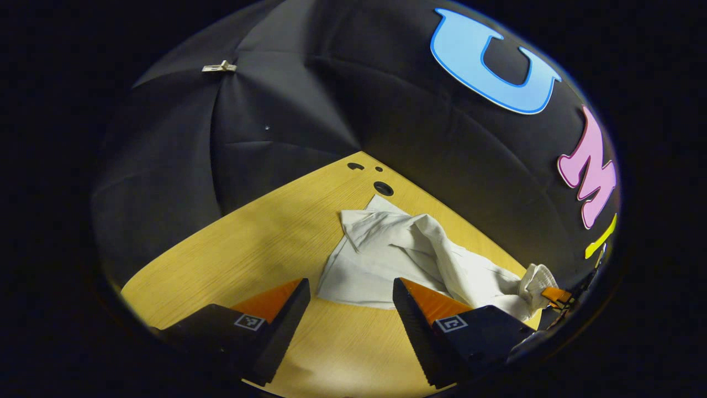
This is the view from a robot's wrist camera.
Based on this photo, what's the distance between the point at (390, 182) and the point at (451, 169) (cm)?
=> 16.4 cm.
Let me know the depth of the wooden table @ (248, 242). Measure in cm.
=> 22.0 cm.
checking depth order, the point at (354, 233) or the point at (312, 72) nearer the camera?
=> The point at (354, 233).
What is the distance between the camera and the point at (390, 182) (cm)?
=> 45.3 cm.
